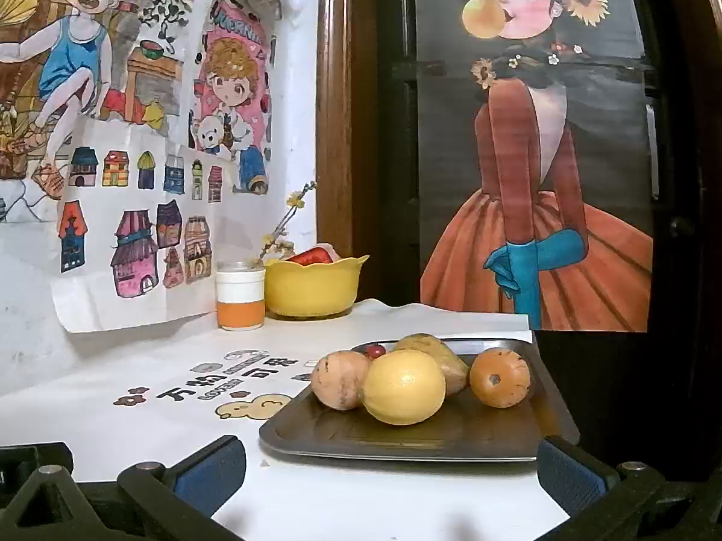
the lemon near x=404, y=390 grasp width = 6 centimeters
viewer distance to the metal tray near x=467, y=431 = 31 centimeters
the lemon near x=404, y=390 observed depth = 31 centimeters
